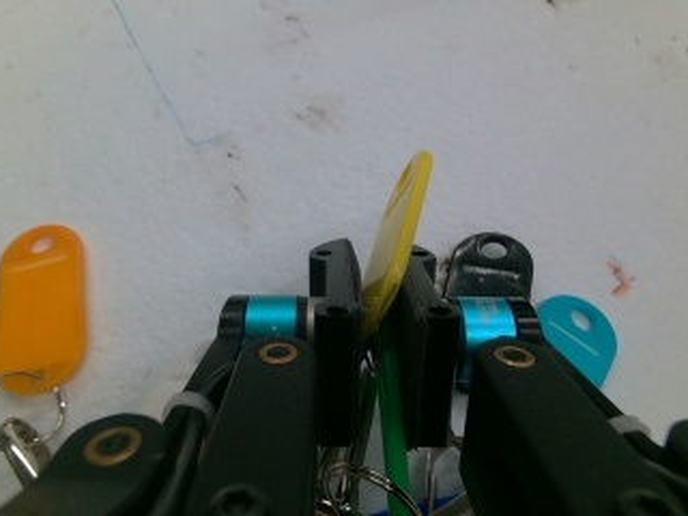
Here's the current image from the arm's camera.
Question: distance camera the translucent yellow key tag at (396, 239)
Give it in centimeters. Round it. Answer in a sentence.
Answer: Relative to the camera, the translucent yellow key tag at (396, 239) sits at a depth of 10 centimeters.

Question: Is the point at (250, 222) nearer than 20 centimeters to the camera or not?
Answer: Yes

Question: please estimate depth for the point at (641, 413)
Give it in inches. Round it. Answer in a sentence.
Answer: The point at (641, 413) sits 5 inches from the camera.

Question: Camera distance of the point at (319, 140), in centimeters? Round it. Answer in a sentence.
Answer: Measured from the camera, the point at (319, 140) is 16 centimeters away.

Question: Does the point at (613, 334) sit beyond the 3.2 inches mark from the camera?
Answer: Yes

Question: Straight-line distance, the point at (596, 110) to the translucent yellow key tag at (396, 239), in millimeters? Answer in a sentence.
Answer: The distance separating the point at (596, 110) and the translucent yellow key tag at (396, 239) is roughly 125 millimeters.

